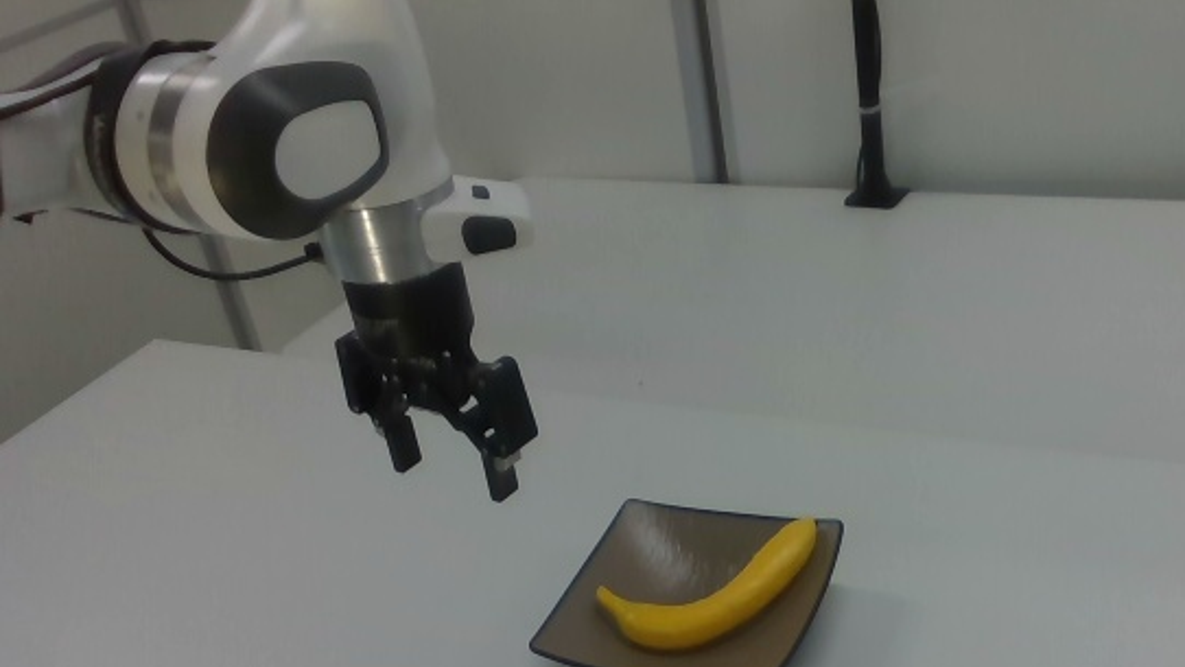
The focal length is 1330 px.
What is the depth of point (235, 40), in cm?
69.9
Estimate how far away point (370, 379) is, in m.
0.935
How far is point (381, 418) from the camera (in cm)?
91.7
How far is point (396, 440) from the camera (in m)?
0.932
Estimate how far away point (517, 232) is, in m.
0.812
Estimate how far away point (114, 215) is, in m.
0.746
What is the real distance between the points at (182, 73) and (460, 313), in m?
0.219
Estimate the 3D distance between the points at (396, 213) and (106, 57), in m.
0.175
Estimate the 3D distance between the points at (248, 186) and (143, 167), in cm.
6.5
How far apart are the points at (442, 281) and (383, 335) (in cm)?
5.1
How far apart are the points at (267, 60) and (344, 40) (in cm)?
4.9
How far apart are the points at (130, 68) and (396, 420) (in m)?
0.297
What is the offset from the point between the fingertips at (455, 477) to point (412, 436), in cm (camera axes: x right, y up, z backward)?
-3.4, 2.9, -1.7
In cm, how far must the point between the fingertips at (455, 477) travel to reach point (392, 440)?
5.2
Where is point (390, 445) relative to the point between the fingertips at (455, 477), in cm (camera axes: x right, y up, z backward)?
-4.7, 2.3, -0.3
